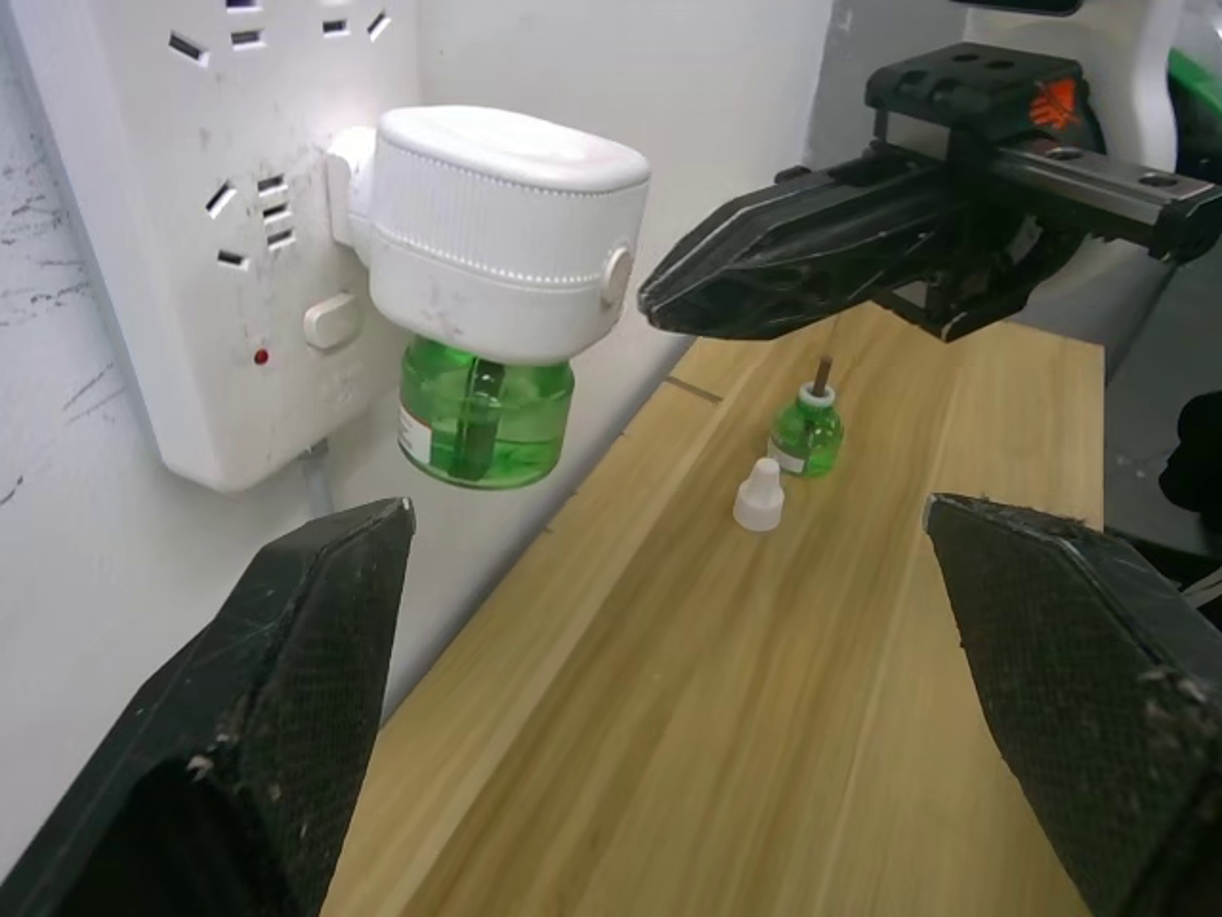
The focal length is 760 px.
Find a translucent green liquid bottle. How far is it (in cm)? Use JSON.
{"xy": [482, 421], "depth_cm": 17.3}
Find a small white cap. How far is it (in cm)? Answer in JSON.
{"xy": [760, 497], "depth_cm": 42.3}
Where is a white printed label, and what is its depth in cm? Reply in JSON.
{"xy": [413, 434], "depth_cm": 18.1}
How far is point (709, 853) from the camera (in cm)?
29.4
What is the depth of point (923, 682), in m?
0.356
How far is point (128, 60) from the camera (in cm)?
12.5
